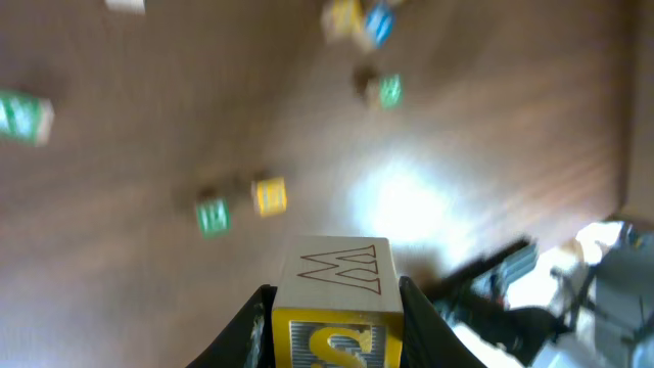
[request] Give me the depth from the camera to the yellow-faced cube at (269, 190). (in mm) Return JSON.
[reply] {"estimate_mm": 367}
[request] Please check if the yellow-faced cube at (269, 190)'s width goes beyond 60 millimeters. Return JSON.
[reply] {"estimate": false}
